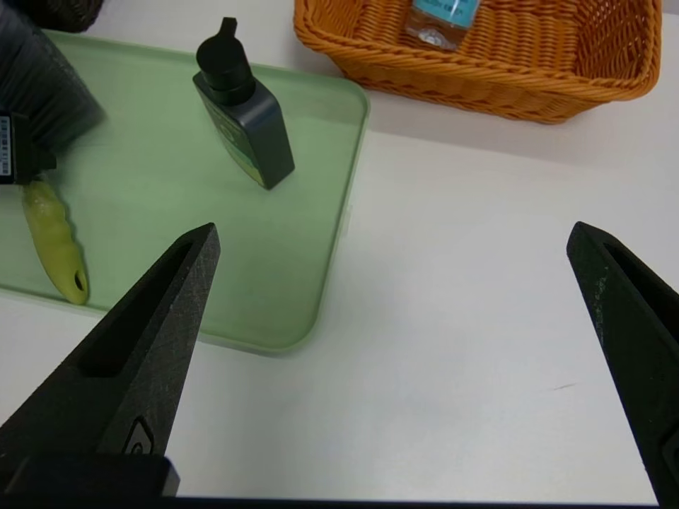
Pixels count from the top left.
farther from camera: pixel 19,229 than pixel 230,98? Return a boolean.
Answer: True
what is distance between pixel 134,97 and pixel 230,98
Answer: Roughly 19.5 centimeters.
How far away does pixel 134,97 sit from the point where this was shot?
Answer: Roughly 46.0 centimeters.
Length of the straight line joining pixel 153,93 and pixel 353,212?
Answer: Roughly 23.8 centimeters.
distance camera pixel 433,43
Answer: Roughly 43.2 centimeters.
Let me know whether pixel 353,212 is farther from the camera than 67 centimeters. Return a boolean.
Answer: False
